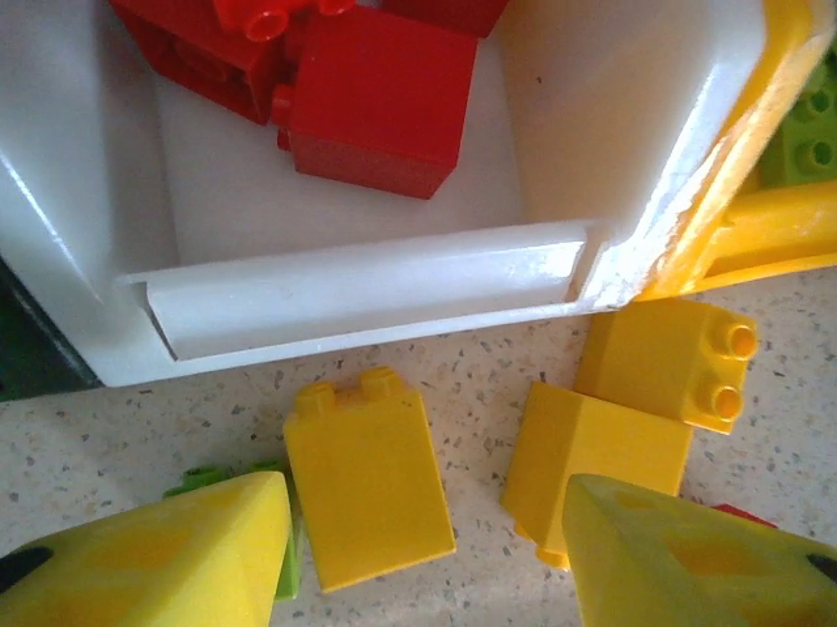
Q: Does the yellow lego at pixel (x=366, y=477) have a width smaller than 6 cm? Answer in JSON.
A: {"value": true}
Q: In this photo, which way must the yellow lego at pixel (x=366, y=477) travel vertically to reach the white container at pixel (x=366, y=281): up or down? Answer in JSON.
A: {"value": "up"}
